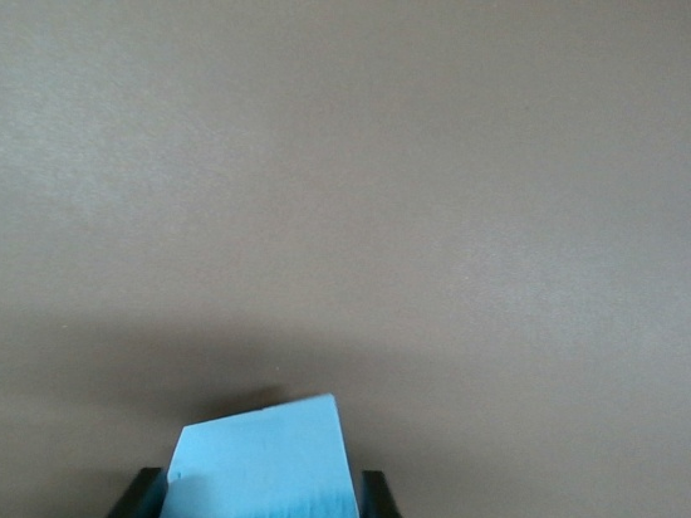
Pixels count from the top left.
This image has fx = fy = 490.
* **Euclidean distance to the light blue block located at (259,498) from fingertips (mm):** 25
